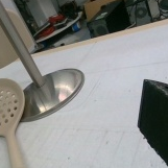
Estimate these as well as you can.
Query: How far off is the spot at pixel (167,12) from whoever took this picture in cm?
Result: 114.0
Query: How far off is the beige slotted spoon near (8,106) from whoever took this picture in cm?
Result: 36.5
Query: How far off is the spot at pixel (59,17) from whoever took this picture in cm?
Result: 314.6
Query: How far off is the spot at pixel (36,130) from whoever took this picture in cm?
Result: 31.5
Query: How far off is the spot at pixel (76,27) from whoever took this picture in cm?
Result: 315.9
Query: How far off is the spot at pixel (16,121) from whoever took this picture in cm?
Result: 33.5
